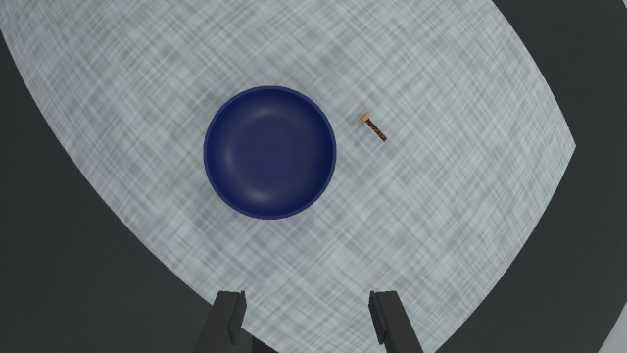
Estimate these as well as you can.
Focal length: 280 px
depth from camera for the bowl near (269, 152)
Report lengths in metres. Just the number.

0.24

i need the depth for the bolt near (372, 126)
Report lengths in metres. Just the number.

0.25

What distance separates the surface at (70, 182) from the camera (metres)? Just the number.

0.81

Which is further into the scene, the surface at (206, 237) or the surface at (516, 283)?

surface at (516, 283)

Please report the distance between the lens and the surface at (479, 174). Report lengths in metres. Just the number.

0.28

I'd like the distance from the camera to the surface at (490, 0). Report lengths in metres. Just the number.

0.27

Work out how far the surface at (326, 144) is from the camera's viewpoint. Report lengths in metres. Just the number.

0.23

